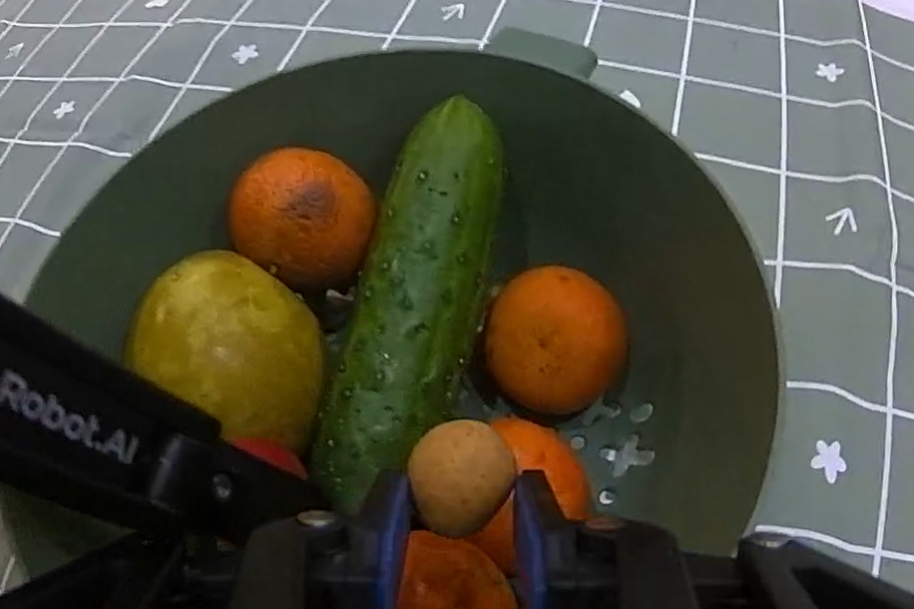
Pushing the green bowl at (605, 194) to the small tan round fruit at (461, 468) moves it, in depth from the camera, closer
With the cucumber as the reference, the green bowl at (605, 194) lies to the right in the picture.
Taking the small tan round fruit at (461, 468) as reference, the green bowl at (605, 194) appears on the right side in the photo.
